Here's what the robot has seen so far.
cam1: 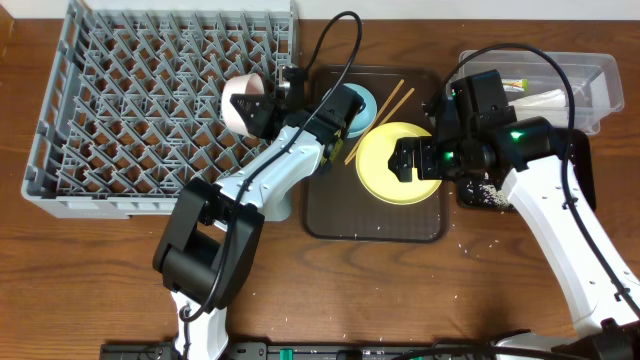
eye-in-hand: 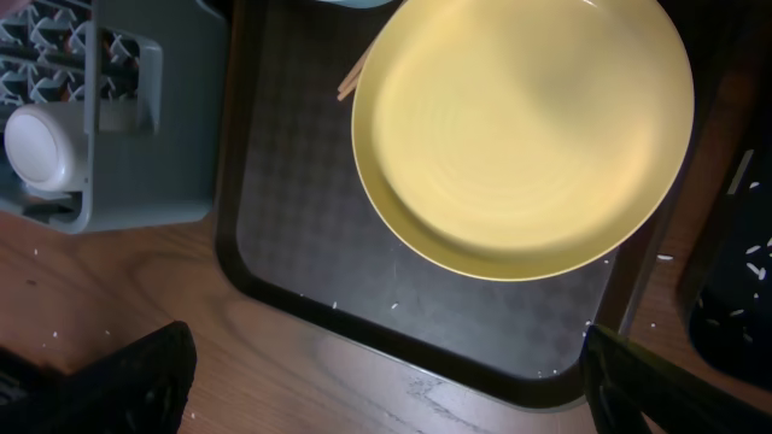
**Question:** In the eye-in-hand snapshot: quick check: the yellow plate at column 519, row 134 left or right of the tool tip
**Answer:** Relative to the end effector, the yellow plate at column 519, row 134 falls on the right.

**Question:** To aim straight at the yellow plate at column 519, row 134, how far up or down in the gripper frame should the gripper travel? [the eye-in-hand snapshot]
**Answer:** Aligning the fingers with the yellow plate at column 519, row 134, as seen in the wrist camera, takes a vertical move of 1.7 centimetres up.

